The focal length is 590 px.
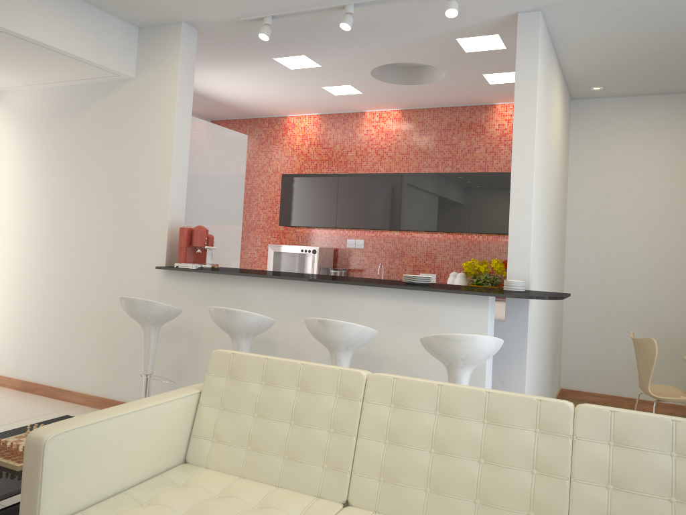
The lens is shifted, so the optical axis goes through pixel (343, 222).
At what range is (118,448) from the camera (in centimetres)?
226

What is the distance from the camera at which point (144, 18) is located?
15.7 ft

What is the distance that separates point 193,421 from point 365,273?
479 cm

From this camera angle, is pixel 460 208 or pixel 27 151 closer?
pixel 27 151

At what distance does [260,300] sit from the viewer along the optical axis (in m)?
4.30

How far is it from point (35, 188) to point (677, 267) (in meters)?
6.20

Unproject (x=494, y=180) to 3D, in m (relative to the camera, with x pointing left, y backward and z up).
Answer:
(-1.62, -6.38, 0.45)

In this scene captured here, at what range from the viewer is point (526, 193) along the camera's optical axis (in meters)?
4.15

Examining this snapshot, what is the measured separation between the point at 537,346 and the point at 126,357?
128 inches

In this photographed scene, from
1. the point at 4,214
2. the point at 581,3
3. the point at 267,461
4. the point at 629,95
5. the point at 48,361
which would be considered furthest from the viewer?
the point at 629,95

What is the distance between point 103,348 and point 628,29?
191 inches

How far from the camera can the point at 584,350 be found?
620cm

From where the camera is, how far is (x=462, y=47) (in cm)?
506

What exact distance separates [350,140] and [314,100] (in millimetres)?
733

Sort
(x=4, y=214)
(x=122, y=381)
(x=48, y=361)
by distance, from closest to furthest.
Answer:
(x=122, y=381), (x=48, y=361), (x=4, y=214)

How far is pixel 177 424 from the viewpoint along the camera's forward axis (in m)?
2.55

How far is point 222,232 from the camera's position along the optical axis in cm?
563

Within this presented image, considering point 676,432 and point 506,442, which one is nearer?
point 676,432

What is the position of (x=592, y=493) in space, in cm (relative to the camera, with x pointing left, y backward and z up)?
(-82, -194, -89)

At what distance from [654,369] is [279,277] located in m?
4.12

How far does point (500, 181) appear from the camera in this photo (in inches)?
250

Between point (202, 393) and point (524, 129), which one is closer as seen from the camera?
point (202, 393)

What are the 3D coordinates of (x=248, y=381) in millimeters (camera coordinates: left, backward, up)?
(416, -2602, -696)
